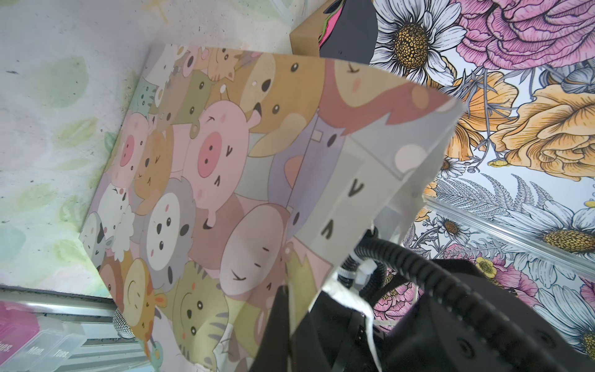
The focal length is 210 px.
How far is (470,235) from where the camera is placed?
0.79 metres

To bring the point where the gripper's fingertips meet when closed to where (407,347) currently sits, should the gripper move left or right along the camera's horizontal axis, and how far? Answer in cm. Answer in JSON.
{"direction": "right", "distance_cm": 6.0}

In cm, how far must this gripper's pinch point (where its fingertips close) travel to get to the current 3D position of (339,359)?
8.1

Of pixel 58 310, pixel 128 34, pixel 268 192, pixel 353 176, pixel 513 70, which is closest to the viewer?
pixel 353 176

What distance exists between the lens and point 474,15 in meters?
0.41

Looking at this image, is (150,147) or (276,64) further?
(150,147)

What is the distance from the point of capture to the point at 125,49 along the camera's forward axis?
0.20m

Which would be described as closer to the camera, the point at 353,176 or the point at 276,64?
the point at 353,176

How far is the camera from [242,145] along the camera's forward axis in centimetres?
11.8

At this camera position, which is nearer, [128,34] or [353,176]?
[353,176]

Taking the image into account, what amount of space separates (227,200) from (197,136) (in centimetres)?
5.5

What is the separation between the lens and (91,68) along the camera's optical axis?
0.595ft

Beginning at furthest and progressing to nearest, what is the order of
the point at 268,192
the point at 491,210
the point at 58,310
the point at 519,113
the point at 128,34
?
the point at 491,210 → the point at 519,113 → the point at 58,310 → the point at 128,34 → the point at 268,192

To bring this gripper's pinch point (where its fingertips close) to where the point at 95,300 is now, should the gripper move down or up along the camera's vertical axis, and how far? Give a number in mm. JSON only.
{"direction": "down", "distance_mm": 92}

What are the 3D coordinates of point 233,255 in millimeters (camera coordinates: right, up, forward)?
(-30, -36, 107)

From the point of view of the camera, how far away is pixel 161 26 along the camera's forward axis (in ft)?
0.69

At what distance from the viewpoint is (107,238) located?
0.621ft

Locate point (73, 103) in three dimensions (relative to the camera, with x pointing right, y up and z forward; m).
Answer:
(-0.189, 0.063, 0.181)

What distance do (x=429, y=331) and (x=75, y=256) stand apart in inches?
12.69

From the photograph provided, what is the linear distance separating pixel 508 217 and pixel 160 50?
1.02m

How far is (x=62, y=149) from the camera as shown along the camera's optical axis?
0.19 meters

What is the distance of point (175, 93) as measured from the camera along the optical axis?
0.17m

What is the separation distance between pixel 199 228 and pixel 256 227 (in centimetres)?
4.4

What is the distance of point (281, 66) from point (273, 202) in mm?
68

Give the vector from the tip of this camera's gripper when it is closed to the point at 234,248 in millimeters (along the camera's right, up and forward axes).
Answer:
(-29, 17, 13)

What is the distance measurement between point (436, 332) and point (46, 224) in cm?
31.3

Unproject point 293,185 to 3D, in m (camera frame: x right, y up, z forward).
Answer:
(0.001, -0.002, 0.097)
